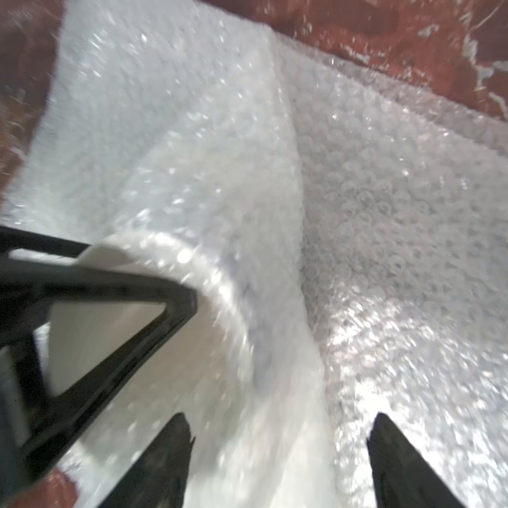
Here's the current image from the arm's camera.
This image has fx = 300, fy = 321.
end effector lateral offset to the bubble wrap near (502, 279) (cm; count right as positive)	11.4
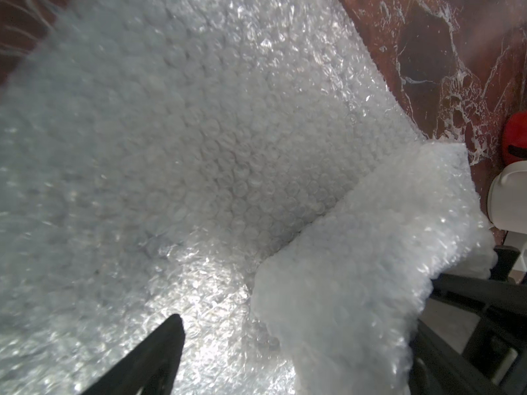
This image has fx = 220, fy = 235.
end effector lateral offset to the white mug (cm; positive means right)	30.9
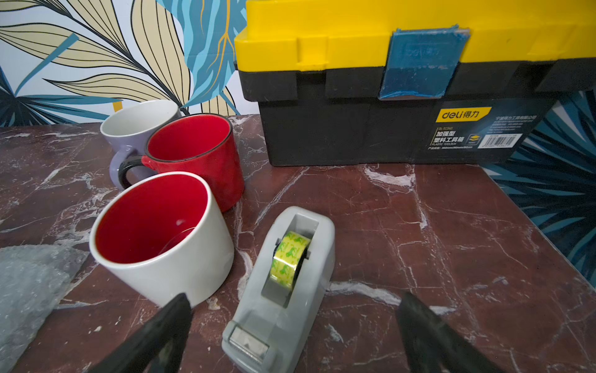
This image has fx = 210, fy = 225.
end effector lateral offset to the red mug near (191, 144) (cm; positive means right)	-12.8
